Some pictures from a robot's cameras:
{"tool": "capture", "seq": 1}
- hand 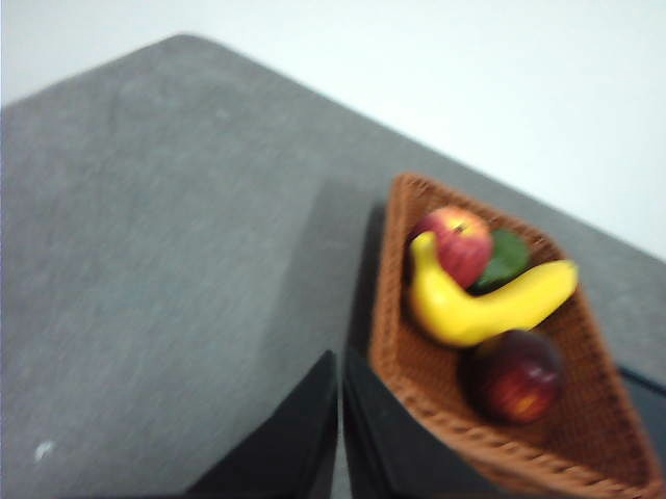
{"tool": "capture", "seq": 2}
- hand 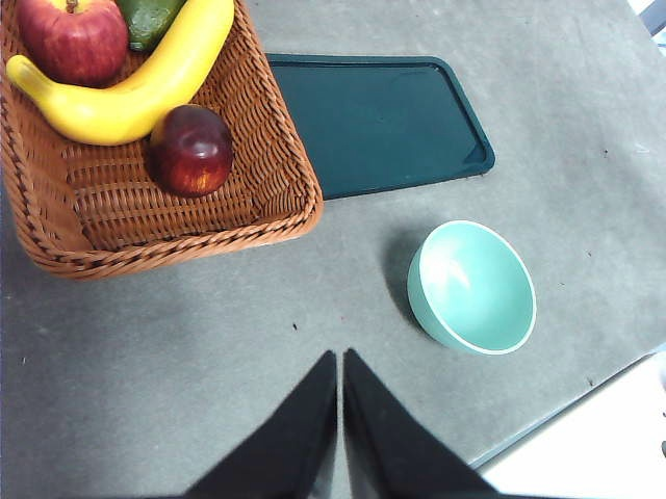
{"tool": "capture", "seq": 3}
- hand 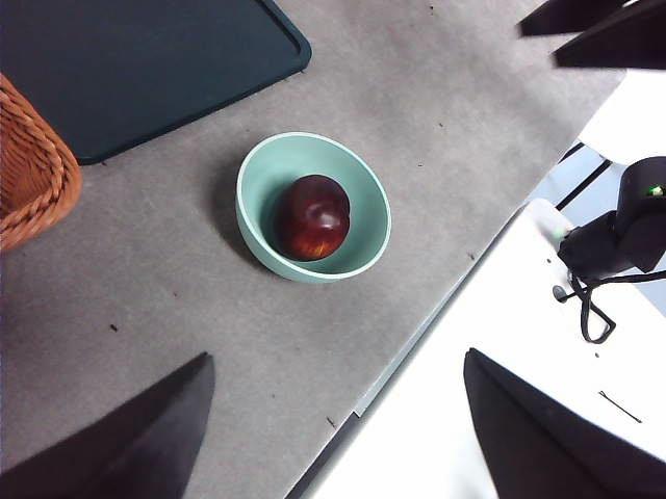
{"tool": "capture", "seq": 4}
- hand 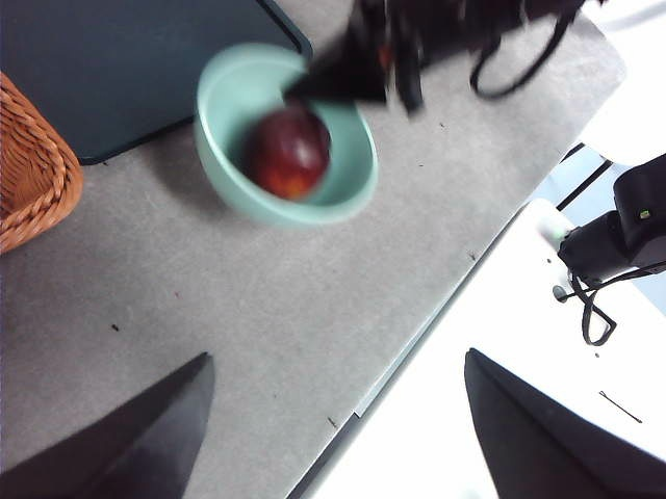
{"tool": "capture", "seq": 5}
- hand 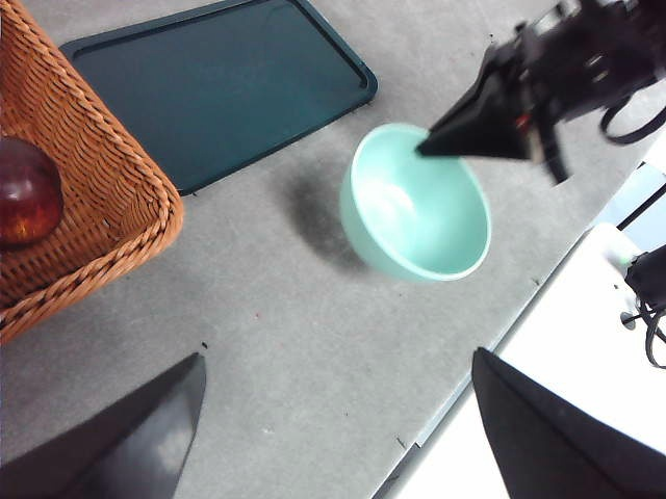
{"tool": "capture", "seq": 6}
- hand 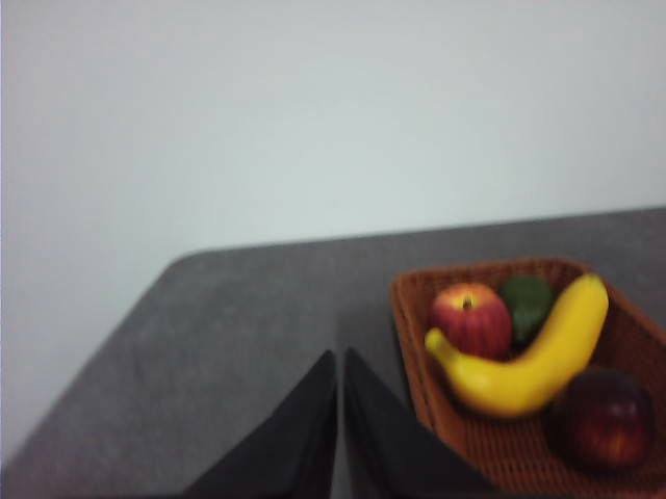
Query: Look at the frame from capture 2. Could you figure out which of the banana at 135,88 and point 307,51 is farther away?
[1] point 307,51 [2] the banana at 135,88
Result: 1
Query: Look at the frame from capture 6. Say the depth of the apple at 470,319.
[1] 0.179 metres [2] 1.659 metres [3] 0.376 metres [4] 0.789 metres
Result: 3
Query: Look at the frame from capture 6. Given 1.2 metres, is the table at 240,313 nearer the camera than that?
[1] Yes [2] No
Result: 1
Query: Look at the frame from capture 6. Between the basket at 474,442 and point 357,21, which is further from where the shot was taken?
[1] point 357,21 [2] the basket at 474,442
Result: 1
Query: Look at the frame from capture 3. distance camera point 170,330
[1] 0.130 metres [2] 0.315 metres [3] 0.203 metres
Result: 2
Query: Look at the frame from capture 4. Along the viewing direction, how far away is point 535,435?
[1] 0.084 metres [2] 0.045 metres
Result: 1
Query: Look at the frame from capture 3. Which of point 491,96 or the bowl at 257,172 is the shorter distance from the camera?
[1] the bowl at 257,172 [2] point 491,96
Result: 1
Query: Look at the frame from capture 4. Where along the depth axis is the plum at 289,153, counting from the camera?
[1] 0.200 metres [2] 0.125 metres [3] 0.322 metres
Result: 3
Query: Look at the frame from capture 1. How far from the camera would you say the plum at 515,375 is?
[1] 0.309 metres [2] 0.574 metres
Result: 1
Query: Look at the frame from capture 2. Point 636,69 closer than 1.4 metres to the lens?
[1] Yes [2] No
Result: 1
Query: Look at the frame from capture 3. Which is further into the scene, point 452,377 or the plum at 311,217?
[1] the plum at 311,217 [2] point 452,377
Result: 2
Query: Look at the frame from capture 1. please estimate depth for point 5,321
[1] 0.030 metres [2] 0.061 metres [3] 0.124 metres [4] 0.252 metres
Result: 4
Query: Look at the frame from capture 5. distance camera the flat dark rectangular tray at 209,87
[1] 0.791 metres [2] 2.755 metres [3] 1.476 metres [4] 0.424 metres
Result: 4
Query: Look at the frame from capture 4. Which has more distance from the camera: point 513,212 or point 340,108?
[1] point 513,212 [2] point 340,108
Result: 1
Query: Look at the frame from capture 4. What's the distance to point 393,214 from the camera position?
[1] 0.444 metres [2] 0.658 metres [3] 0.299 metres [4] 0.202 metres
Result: 1
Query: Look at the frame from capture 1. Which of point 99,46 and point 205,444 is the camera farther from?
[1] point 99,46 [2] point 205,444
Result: 1
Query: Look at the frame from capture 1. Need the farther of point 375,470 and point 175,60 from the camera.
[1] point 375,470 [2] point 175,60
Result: 2
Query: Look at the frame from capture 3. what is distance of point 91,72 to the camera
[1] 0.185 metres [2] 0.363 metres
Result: 2
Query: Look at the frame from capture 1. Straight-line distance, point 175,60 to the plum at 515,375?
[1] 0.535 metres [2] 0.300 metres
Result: 1
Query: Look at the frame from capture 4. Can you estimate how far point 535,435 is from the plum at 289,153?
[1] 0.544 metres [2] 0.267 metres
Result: 2
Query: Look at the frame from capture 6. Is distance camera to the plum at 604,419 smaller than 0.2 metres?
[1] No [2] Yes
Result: 1
